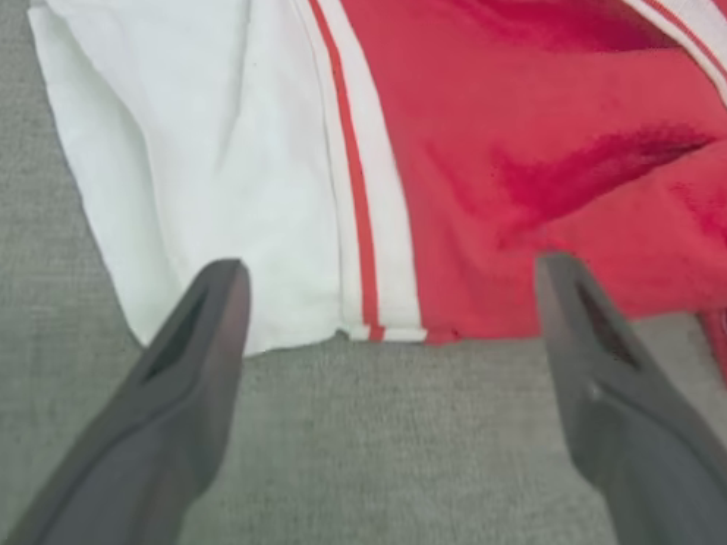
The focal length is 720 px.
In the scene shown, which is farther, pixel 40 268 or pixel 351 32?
pixel 351 32

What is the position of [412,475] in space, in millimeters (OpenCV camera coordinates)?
(12, 48, 173)

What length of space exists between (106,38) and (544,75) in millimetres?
132

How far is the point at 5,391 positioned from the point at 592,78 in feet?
0.596

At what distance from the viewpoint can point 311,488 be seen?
0.167 metres

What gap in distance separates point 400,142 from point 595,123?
0.059m

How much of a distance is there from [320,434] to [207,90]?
10.3 cm

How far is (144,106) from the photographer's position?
0.196 m

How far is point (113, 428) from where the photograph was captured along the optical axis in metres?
0.079

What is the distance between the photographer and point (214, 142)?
0.196 m

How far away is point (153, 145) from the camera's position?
0.186 meters

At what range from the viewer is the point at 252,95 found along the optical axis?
20.1 centimetres

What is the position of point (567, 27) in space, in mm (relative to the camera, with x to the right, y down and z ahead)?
(74, -89, 249)

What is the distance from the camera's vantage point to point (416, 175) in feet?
0.637

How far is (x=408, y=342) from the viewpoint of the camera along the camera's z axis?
0.189m

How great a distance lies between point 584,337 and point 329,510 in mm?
99

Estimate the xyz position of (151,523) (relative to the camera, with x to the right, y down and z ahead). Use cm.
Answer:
(-2.1, 2.5, 7.7)

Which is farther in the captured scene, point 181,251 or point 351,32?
point 351,32

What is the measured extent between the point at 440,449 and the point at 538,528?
1.16 inches

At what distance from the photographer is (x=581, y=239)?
18.2cm
